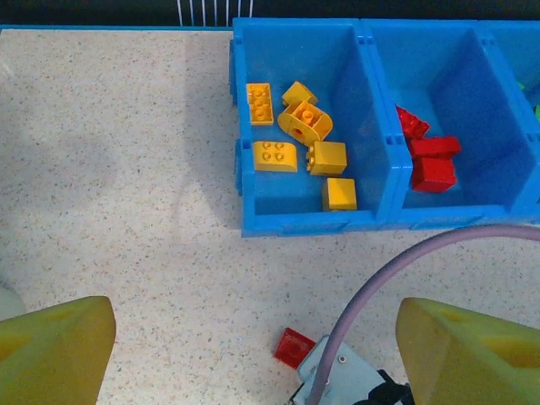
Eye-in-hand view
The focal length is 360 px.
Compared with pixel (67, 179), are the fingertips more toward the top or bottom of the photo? Bottom.
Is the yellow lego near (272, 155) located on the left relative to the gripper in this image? Nope.
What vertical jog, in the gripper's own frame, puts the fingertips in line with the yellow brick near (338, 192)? Down: 4.6 inches.
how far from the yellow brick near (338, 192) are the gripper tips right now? 13.0 inches.
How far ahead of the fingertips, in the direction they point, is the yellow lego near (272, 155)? 13.4 inches.
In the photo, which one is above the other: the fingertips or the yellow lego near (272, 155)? The yellow lego near (272, 155).
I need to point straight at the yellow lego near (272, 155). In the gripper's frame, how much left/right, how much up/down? Right: 0.8 inches, down: 3.6 inches.
